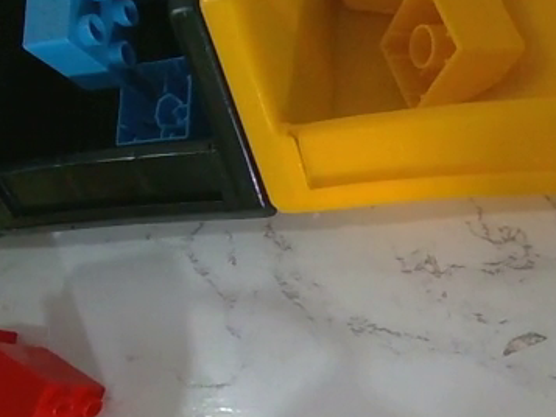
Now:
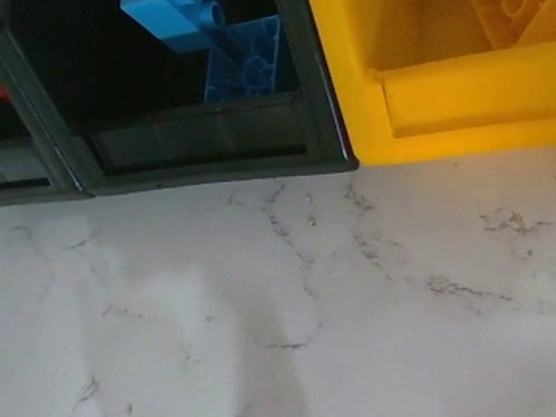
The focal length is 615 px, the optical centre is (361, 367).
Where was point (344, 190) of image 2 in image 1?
[264, 230]
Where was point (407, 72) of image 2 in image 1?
[319, 127]
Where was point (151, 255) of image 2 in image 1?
[67, 293]
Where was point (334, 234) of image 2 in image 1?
[254, 273]
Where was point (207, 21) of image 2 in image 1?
[117, 60]
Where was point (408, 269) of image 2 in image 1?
[329, 310]
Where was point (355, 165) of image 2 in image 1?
[273, 212]
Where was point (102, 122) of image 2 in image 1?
[8, 162]
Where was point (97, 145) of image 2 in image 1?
[3, 186]
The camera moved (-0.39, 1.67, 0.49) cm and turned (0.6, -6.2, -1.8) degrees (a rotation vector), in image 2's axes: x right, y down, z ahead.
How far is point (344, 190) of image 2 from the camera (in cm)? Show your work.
Match in image 1: (264, 230)
Lens distortion: small
With the camera's turn undone = (264, 230) rotated by (-0.6, 6.2, 1.8) degrees = (336, 236)
Shift in y = 236 - 190 = 46 px
Pixels from centre = 236 - 367 = -131 px
Depth = (focal length × move down - pixels from centre × move ahead) / shift = (615 × 1.67 - (-131) × 0.49) / 46 = (1027.05 - (-64.19)) / 46 = 1091.24 / 46 = 23.7 cm
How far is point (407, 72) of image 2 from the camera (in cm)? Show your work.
Match in image 1: (319, 127)
Lens distortion: small
With the camera's turn undone = (319, 127) rotated by (-0.6, 6.2, 1.8) degrees = (393, 134)
Shift in y = 134 - 72 = 62 px
Pixels from centre = 134 - 367 = -233 px
Depth = (focal length × move down - pixels from centre × move ahead) / shift = (615 × 1.67 - (-233) × 0.49) / 62 = (1027.05 - (-114.17)) / 62 = 1141.22 / 62 = 18.4 cm
